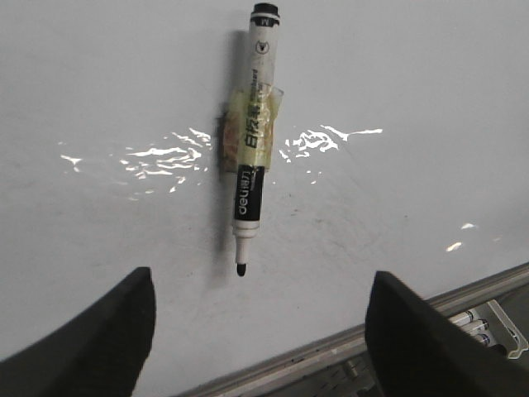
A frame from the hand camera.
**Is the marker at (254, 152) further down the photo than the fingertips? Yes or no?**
No

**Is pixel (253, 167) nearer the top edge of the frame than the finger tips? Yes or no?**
Yes

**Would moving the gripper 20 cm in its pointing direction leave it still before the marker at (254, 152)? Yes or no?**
No

